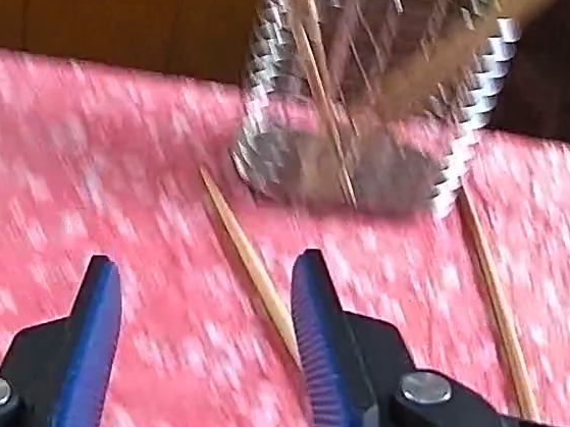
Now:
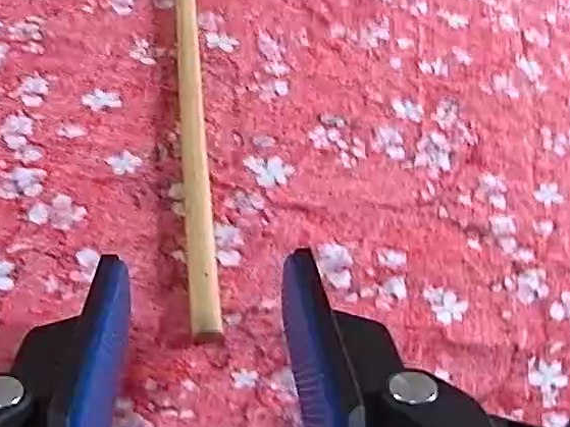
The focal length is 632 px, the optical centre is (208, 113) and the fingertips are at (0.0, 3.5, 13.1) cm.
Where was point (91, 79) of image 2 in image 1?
[0, 287]
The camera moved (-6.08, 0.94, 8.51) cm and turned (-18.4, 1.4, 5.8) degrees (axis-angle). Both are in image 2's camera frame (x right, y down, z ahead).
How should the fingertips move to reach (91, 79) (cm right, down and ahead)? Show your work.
In image 1: (0, 287)
Lens distortion: too large to triangulate
Estimated depth ≈ 19.0 cm
Right of the camera = (x − centre x) × depth ÷ focal length = (91 − 208) × 19.0 ÷ 632 = -3.5 cm
Down from the camera = (y − centre y) × depth ÷ focal length = (79 − 113) × 19.0 ÷ 632 = -1.0 cm
From the fingertips = (right, down, depth) − fingertips = (-3.5, -1.0, 19.0) − (0.0, 3.5, 13.1) = (-3.5, -4.5, 5.9) cm
Would closing now pinch that exact spot? no
